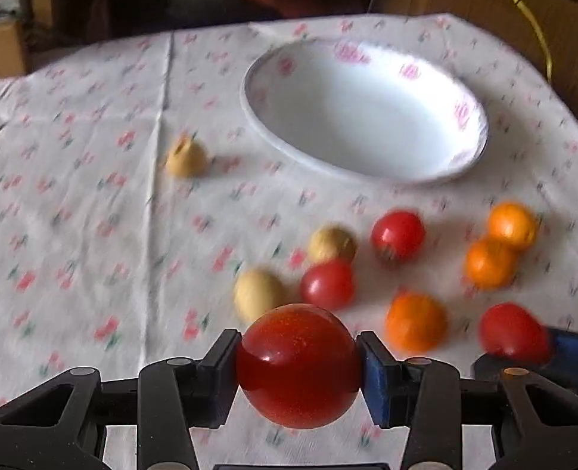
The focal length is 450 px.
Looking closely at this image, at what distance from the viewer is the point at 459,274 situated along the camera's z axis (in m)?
0.257

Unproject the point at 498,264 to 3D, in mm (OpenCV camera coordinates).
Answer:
(120, 17, 237)

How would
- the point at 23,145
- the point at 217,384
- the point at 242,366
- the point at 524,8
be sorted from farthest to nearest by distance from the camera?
the point at 524,8
the point at 23,145
the point at 242,366
the point at 217,384

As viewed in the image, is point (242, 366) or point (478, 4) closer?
point (242, 366)

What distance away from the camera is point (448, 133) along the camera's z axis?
1.072 feet

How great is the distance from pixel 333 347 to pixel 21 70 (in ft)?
1.318

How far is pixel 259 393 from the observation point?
0.126 metres

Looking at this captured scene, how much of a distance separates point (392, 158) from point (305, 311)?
20.3cm

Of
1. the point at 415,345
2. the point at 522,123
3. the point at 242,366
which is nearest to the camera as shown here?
the point at 242,366

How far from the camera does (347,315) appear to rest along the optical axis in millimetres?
234

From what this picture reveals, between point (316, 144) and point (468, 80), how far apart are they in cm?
21.3

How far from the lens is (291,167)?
30.3 cm

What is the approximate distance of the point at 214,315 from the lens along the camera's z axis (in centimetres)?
22.6

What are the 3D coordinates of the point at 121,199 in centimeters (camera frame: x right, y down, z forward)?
(-10.7, -2.3, 27.1)

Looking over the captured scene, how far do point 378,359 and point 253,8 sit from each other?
17.67 inches

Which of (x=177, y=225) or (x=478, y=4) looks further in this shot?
(x=478, y=4)

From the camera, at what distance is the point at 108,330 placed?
213mm

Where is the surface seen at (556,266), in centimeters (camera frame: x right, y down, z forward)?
(18.3, 2.1, 26.6)

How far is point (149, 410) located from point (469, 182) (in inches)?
11.51

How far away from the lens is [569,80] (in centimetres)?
50.9

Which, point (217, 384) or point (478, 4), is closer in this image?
point (217, 384)

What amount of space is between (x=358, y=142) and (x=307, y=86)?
73 millimetres

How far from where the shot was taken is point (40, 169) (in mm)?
280
